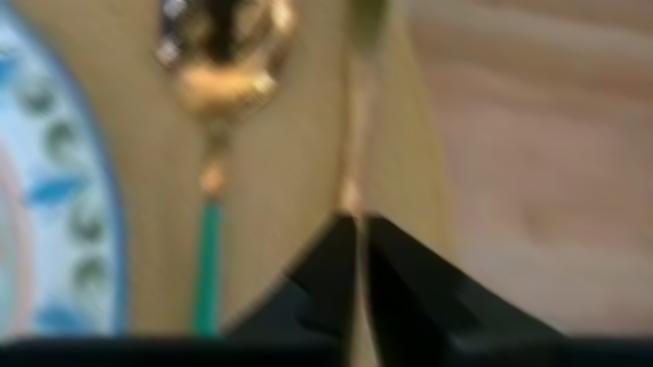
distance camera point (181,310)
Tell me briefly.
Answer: I'd estimate 143 millimetres.
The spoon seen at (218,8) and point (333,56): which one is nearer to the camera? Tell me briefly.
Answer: It's the spoon seen at (218,8).
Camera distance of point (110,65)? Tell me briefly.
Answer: It's roughly 144 millimetres from the lens.
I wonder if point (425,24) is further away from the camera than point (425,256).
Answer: yes
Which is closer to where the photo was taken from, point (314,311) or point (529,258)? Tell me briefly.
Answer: Point (314,311) is the nearer one.
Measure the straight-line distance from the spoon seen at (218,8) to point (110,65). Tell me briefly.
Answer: approx 39 millimetres
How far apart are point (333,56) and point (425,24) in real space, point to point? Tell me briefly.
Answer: Around 36 millimetres.
